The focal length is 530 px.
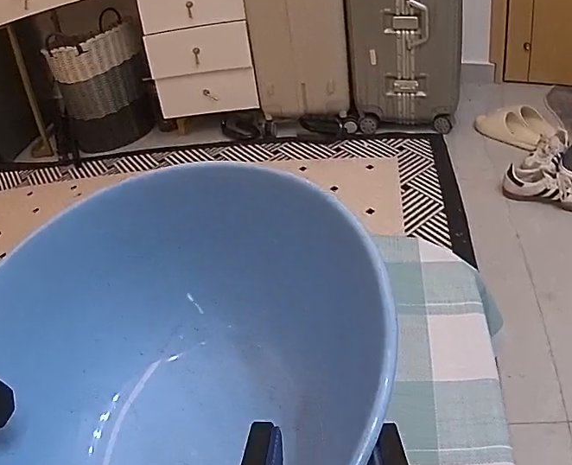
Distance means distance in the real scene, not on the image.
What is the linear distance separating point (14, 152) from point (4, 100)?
0.26m

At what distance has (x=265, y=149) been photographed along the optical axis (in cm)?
193.0

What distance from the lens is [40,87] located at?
7.358 feet

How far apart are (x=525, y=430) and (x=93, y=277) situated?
3.093 feet

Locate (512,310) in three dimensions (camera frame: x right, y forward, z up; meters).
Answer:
(0.537, 1.165, -0.176)

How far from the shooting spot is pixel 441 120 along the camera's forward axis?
6.199 feet

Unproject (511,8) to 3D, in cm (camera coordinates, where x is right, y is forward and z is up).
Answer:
(101.5, 214.7, 107.7)

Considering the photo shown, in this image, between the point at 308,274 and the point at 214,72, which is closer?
the point at 308,274

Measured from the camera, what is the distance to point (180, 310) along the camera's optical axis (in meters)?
0.23

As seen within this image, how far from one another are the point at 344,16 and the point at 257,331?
5.641 feet

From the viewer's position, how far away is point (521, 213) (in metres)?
1.46

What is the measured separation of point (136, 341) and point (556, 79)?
103.53 inches

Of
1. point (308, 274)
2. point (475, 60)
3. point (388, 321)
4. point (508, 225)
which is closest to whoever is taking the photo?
point (388, 321)

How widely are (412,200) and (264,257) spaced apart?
1.43m

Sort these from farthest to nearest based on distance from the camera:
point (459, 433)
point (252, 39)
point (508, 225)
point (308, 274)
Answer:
point (252, 39) > point (508, 225) > point (459, 433) > point (308, 274)

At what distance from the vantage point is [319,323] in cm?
18.7

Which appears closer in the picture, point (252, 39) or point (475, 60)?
point (252, 39)

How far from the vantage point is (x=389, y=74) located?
5.951 feet

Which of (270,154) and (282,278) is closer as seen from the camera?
(282,278)

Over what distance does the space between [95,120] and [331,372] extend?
214.5cm

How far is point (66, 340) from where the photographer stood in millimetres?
221

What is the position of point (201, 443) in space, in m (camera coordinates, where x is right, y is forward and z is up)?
(-0.035, 0.199, -0.084)

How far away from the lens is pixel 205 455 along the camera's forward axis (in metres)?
0.20
